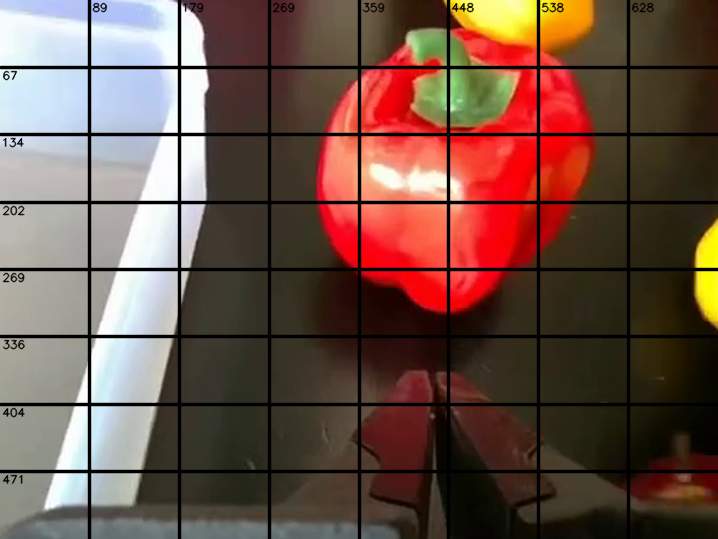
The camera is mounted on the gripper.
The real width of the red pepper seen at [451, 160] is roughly 7.1 cm.
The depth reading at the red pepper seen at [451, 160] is 13.4 cm.
